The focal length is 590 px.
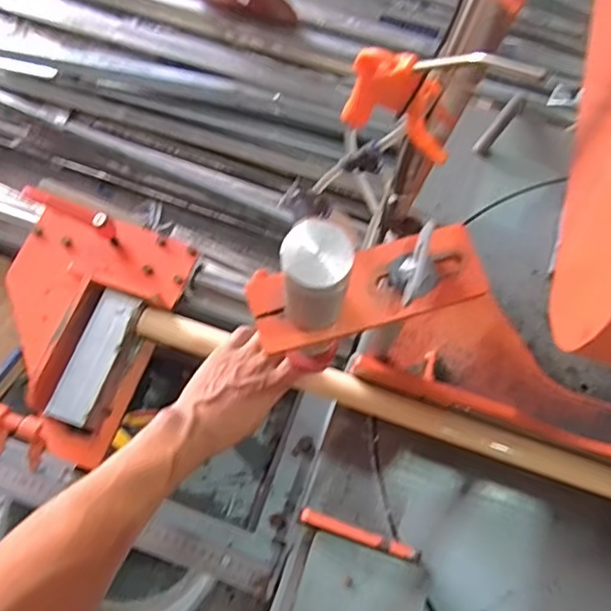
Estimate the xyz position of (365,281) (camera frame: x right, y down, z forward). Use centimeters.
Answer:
(3.8, -1.5, 37.4)

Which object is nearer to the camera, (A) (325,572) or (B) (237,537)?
(A) (325,572)

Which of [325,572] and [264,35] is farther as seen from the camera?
[264,35]

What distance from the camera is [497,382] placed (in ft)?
1.93

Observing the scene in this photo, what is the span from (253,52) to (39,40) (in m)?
0.54

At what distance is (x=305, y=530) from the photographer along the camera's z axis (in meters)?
0.54

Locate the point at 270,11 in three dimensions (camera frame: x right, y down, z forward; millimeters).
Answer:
(-80, -684, 1366)

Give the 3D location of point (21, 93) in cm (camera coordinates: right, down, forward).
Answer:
(-71.9, -53.6, 150.3)

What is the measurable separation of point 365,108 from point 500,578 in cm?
43.1

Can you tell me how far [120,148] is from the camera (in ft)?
4.70

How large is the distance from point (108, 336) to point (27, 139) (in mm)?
1136

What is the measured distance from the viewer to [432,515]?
55.7cm

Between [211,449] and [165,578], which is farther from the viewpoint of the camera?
[165,578]

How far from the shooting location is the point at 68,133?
1456 millimetres

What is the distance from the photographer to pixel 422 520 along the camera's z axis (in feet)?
1.82

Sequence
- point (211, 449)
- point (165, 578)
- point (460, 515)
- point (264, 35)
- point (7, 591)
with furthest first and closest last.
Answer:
point (264, 35) > point (165, 578) > point (460, 515) > point (211, 449) > point (7, 591)

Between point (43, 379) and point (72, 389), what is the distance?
26 millimetres

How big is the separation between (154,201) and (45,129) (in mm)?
322

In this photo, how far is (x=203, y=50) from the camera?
145.5cm

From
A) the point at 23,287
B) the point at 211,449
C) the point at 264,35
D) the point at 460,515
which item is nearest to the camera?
the point at 211,449

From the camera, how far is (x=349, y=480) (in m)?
0.57

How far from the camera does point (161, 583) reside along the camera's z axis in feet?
3.92

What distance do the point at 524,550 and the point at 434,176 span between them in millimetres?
396
